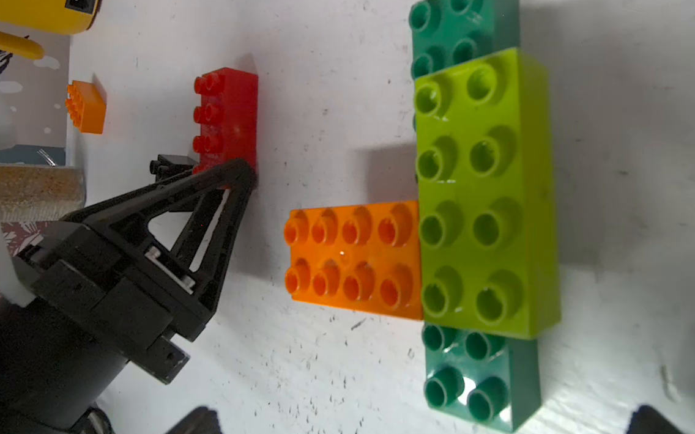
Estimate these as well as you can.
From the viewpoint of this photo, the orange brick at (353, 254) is 13.8 centimetres away.
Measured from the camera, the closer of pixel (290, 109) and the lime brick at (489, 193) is the lime brick at (489, 193).
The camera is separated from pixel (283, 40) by 23.0 centimetres.
